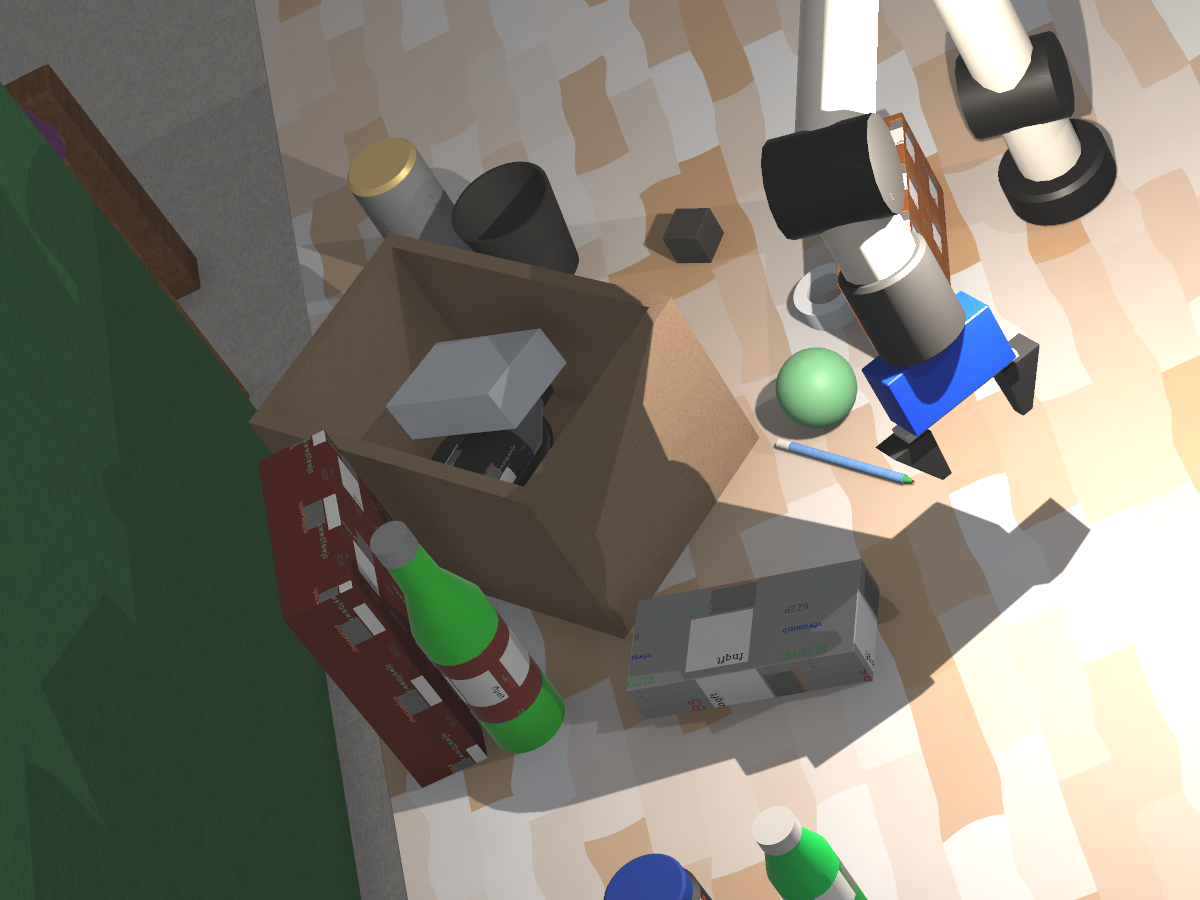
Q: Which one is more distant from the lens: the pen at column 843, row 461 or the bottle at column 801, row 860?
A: The pen.
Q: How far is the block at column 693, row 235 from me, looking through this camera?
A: 2.78 m.
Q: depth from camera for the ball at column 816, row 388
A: 2.58 m.
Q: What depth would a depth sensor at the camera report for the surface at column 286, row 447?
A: 2.65 m.
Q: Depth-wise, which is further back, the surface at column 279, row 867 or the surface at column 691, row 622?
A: The surface at column 279, row 867.
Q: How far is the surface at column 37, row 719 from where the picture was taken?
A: 2.92 m.
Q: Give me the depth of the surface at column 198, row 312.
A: 4.29 m.
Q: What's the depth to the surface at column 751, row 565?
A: 2.56 m.
